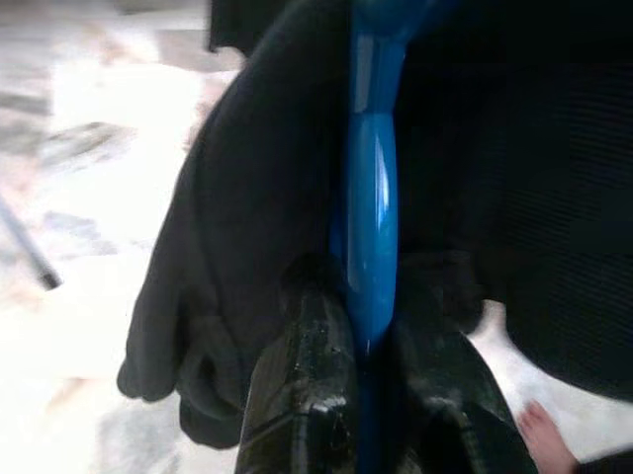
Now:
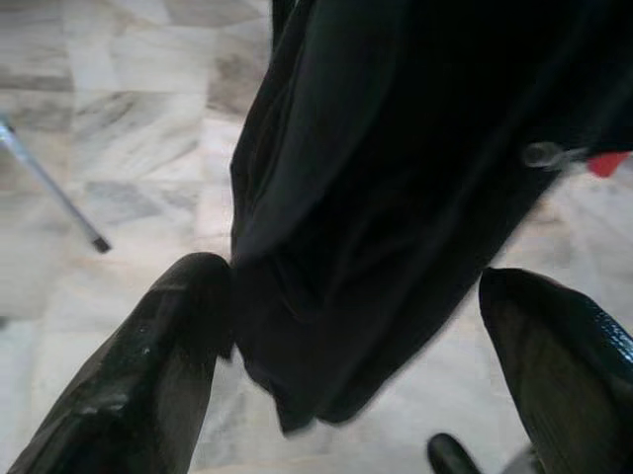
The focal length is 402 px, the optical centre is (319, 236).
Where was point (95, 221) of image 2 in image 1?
[47, 254]
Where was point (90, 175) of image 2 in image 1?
[50, 204]
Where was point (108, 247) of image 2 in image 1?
[57, 282]
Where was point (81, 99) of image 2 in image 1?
[55, 124]
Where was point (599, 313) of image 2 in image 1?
on the gripper
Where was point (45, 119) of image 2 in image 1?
[13, 140]
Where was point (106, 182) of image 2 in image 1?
[66, 213]
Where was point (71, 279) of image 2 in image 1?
[9, 314]
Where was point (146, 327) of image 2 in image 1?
on the gripper
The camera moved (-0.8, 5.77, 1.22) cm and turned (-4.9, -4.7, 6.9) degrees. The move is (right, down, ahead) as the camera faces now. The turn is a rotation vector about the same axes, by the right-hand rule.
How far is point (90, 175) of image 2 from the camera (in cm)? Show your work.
In image 1: (50, 204)
Lens distortion: small
Corrected for the turn = (50, 204) rotated by (4.9, 4.7, -6.9) degrees = (90, 201)
Shift in y = 201 - 175 = 26 px
Pixels from centre = 201 - 236 = -35 px
Depth = (focal length · move down - pixels from centre · move ahead) / shift = (402 · 5.77 - (-35) · 1.22) / 26 = (2319.54 - (-42.7)) / 26 = 2362.24 / 26 = 90.9 cm
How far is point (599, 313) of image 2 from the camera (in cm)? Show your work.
In image 1: it moves with the camera, so can't triangulate
Estimated depth ≈ 7.1 cm
